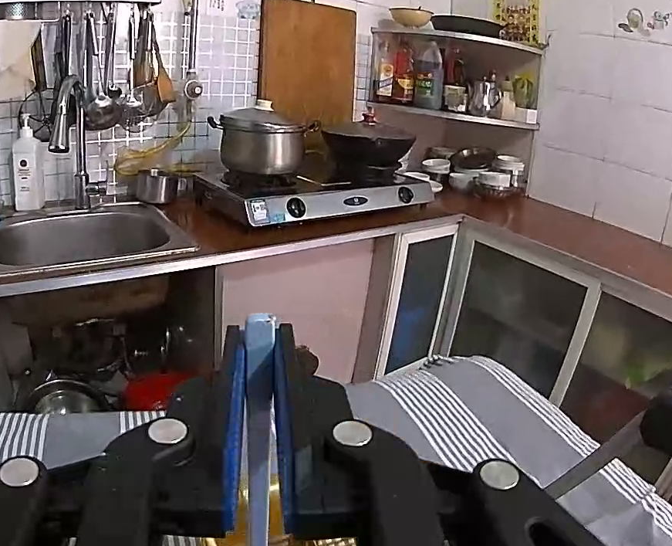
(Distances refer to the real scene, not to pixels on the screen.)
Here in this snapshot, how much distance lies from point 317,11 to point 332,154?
57.6 cm

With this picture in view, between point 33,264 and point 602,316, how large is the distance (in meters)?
1.51

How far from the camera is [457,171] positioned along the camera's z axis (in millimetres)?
2045

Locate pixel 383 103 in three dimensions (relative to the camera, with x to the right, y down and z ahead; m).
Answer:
(0.213, -0.691, 1.885)

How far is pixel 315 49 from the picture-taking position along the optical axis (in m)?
1.65

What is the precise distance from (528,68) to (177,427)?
7.001 feet

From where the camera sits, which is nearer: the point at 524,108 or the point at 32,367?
the point at 32,367

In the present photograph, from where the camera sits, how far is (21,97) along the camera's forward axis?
1078 millimetres

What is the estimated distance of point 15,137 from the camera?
113.5 centimetres

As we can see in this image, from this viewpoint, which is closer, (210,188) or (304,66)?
(210,188)

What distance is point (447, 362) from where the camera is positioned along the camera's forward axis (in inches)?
29.37

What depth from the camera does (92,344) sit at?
1.35 m

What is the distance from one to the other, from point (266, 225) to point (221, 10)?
78.7 cm

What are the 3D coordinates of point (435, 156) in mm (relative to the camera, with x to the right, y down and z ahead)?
(483, -540, 2188)

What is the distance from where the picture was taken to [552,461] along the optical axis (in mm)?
527

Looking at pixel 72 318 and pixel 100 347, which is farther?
pixel 100 347

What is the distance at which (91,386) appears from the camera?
1.24 metres
